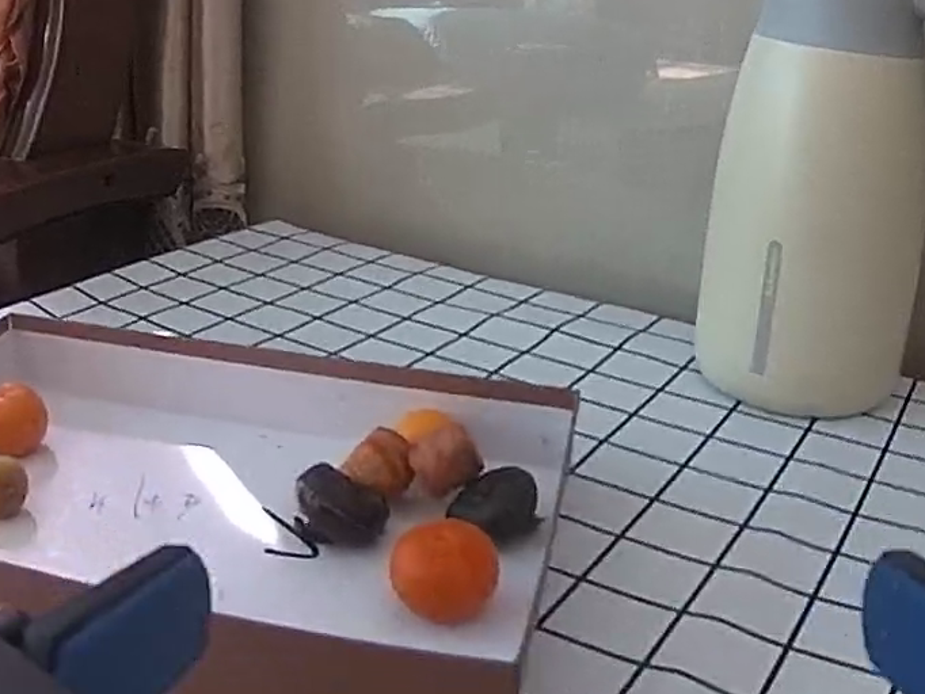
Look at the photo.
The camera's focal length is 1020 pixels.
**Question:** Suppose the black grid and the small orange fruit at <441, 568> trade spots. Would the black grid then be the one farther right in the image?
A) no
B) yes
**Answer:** A)

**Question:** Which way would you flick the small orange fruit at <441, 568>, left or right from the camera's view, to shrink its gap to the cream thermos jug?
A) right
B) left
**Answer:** A)

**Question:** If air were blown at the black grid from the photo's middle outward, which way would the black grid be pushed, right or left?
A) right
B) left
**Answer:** A)

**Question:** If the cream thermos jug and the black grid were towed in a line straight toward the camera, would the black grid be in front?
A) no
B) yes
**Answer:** B)

